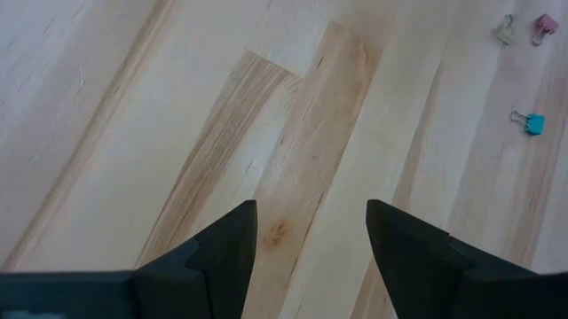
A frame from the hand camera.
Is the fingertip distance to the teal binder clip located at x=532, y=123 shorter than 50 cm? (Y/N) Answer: Y
